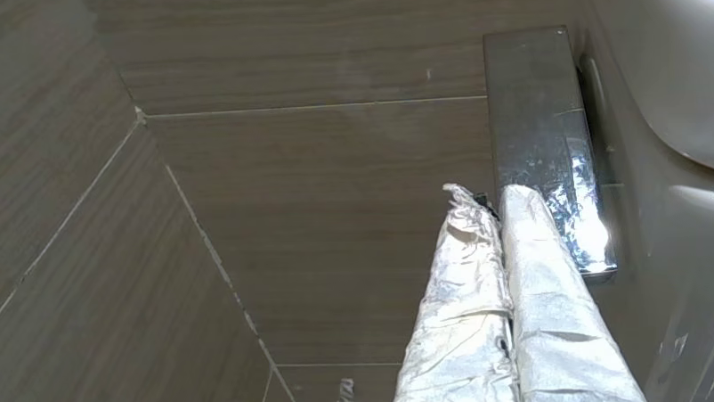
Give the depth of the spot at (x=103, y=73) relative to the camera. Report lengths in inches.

15.8

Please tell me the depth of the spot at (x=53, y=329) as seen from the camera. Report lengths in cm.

36.6

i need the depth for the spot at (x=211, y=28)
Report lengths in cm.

37.4

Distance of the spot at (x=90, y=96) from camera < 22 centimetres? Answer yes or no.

no

